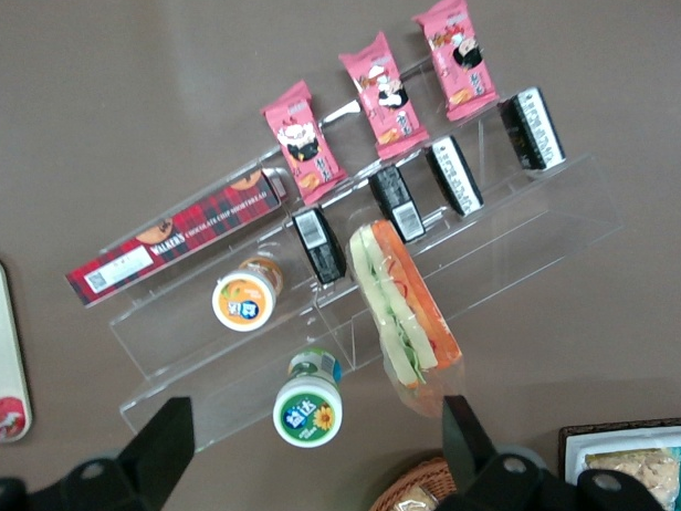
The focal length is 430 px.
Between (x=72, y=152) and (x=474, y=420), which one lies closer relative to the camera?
(x=474, y=420)

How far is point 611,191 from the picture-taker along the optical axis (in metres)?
0.527

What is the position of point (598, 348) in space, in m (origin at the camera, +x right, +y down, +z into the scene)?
(0.346, 0.126, 0.561)

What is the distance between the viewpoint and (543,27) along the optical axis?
0.496 meters

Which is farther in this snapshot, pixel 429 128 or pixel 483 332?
pixel 483 332

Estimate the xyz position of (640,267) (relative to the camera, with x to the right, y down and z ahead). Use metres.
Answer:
(0.390, 0.015, 0.541)

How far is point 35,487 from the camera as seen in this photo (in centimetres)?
61.9

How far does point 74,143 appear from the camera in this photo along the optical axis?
0.533 m

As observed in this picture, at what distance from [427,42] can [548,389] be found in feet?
1.543

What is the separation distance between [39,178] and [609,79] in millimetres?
718

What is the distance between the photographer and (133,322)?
1.861 feet

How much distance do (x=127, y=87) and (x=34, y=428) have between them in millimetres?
487

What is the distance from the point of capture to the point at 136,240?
439 mm

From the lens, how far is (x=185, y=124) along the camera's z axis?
1.727 feet

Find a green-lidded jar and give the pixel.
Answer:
(307,408)

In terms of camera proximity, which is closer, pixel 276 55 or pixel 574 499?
pixel 574 499

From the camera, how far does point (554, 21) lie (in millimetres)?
494

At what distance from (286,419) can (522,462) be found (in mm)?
274
